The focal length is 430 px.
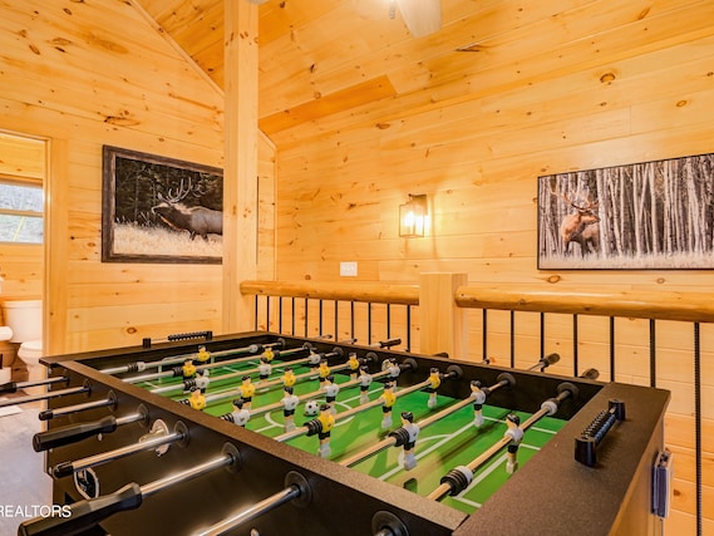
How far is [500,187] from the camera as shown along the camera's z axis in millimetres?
2850

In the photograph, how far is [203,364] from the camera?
149 cm

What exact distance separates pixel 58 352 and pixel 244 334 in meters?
1.80

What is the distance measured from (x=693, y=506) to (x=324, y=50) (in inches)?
139

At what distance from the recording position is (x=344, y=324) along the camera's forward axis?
370 cm

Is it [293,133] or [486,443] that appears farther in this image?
[293,133]

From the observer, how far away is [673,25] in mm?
2193

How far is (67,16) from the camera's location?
293 cm

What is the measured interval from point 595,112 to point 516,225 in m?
0.77

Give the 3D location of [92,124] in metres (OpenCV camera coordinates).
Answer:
(-1.86, -1.00, 3.06)

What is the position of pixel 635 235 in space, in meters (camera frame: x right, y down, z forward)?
(1.52, -0.18, 2.36)

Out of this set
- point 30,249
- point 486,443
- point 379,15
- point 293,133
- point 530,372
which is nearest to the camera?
point 486,443

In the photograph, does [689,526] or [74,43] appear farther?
[74,43]

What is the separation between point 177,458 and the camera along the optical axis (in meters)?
0.79

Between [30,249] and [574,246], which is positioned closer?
[574,246]

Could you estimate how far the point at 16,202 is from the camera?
477 centimetres

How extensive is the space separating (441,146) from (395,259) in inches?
35.5

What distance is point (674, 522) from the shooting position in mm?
2267

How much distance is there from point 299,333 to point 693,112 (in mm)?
3247

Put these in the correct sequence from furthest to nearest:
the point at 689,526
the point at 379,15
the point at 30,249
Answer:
the point at 30,249 → the point at 379,15 → the point at 689,526

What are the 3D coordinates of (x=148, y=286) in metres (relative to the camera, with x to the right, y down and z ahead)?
(-1.59, 0.14, 3.32)

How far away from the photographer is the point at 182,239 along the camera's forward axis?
3517 millimetres

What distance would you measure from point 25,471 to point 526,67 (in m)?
3.91
